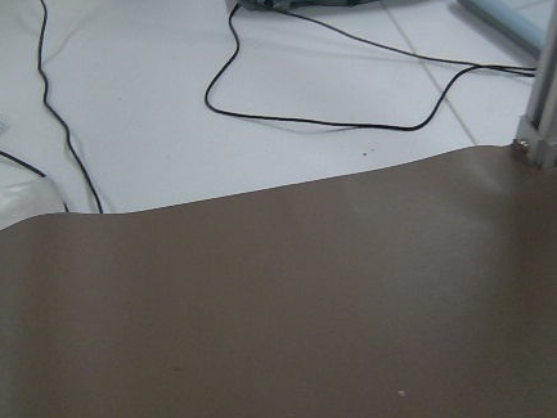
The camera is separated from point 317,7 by 72 centimetres.
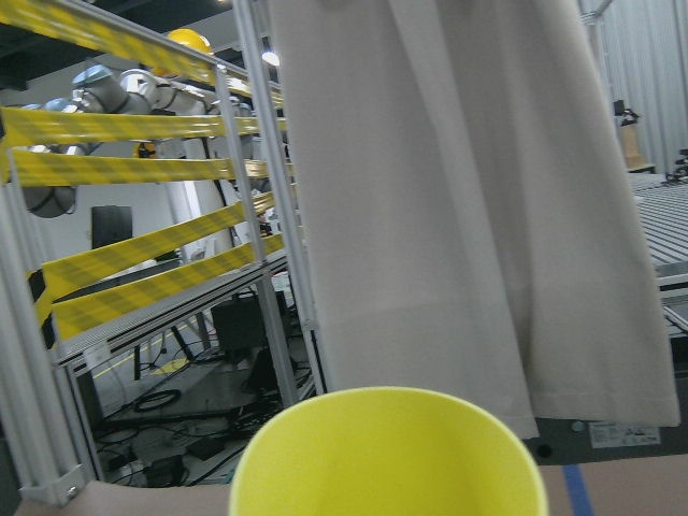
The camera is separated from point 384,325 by 91 centimetres.
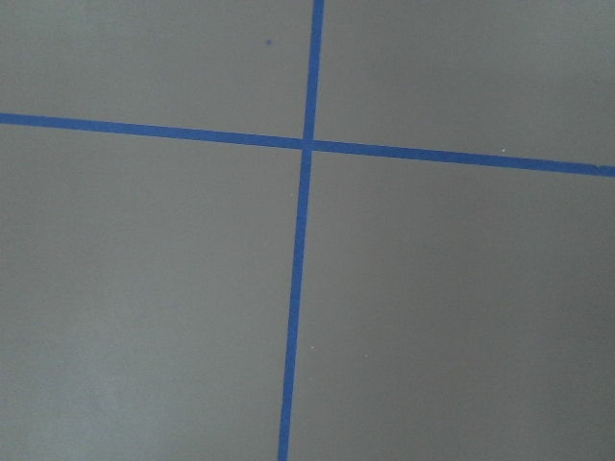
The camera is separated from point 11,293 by 45 centimetres.
